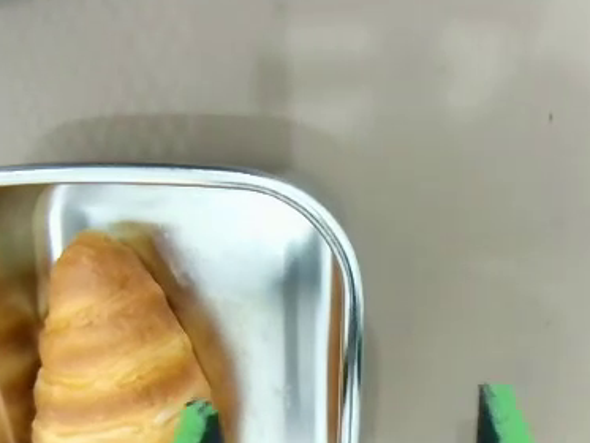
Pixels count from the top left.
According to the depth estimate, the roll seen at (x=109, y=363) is 16.9 centimeters from the camera.
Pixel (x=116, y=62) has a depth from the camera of 18.2 centimeters.
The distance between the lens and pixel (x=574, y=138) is 16.3 centimeters.
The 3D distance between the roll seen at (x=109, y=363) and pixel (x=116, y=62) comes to 9.7 centimeters.
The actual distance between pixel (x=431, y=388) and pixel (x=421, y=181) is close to 7.4 centimeters.
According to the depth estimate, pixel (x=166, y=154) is 18.7 centimeters from the camera.
